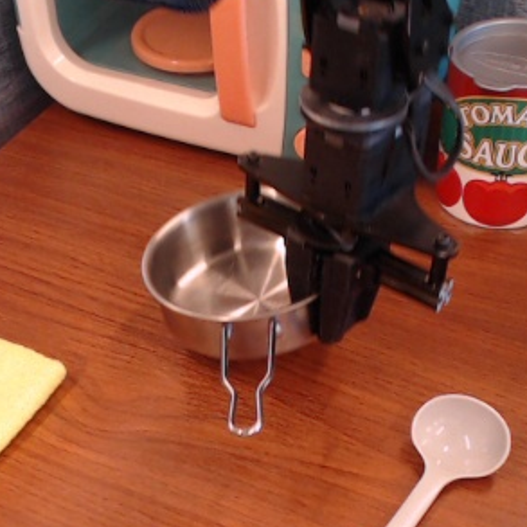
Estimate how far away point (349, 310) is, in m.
0.447
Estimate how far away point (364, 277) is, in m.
0.437
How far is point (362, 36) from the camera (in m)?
0.374
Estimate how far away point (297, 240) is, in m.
0.442
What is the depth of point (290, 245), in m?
0.447
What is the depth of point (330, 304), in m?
0.452
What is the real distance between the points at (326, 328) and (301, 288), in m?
0.020
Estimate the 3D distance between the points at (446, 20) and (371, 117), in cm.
4.4
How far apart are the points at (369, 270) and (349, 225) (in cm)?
2.3
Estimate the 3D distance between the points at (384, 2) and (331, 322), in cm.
13.1
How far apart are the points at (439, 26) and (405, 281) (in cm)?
9.6
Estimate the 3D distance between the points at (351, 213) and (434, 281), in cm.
4.2
